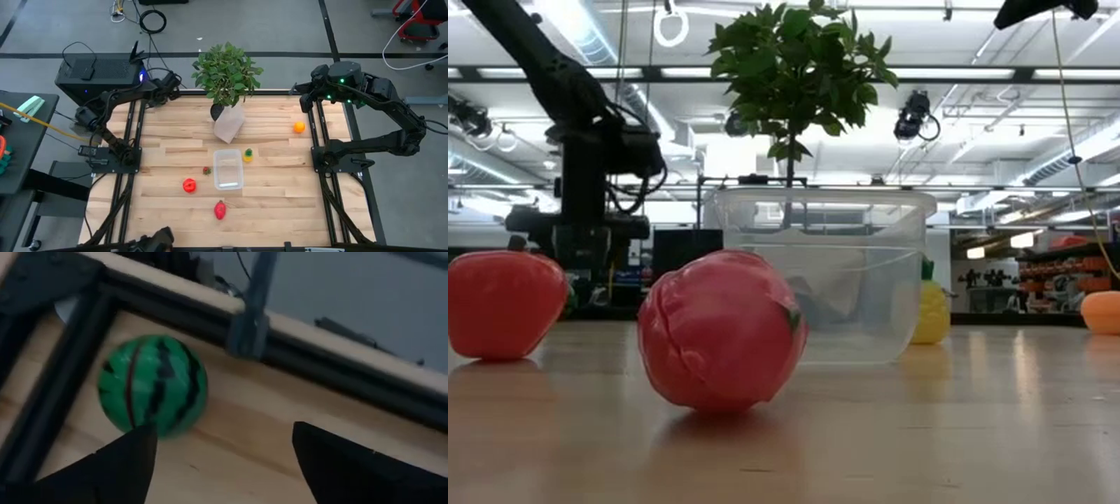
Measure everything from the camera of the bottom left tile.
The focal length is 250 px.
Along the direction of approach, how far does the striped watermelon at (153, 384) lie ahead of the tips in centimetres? 2.1 cm
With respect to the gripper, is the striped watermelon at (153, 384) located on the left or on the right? left
